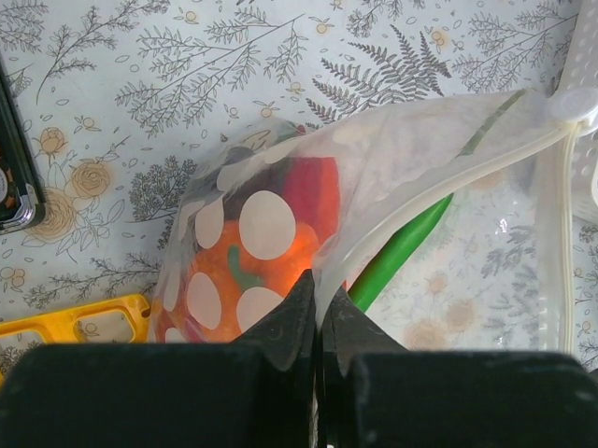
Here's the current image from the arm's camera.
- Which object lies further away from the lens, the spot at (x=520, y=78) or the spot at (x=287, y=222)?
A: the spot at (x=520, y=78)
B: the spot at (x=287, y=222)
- A
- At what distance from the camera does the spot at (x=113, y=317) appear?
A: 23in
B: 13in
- B
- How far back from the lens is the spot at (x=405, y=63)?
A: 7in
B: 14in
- B
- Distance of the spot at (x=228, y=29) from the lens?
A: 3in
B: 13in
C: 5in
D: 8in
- B
